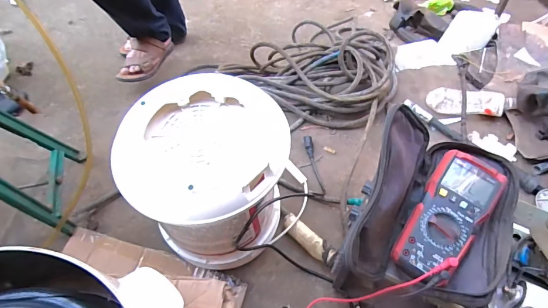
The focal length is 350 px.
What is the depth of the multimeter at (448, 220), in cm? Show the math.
Edges: (483, 158), (412, 276)
Physical size ≈ 19.0 cm
Size in pixels = √((483 − 412)² + (276 − 158)²) = 138 px
Depth = focal length × physical size / size in pixels = 350 × 19.0 / 138 = 48.2 cm
